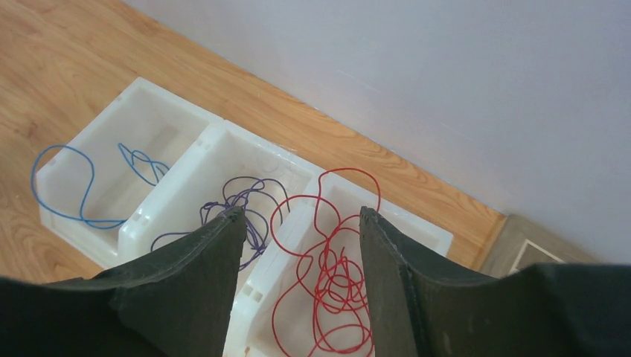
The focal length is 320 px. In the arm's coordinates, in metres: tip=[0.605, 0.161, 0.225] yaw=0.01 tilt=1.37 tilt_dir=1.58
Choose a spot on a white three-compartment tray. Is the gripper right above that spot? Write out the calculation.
White three-compartment tray: pixel (211, 152)
Spot straight below the gripper: (307, 287)
Offset right in the image ≈ -0.093 m
Offset up in the image ≈ 0.115 m
Image right, in the arm's axes = (cos(yaw), sin(yaw)) = (cos(0.01), sin(0.01)) = (1.000, 0.010)
Image up, in the arm's axes = (-sin(yaw), cos(yaw)) = (-0.010, 1.000)
Move = offset right * image right + offset up * image up = -0.093 * (1.000, 0.010) + 0.115 * (-0.010, 1.000) = (-0.094, 0.114) m
Target = tip + move = (0.605, 0.161) + (-0.094, 0.114) = (0.511, 0.275) m
Distance to move = sqrt((-0.094)^2 + 0.114^2) = 0.148 m
Lined up (within 0.02 m)? 0.148 >= 0.02, so no
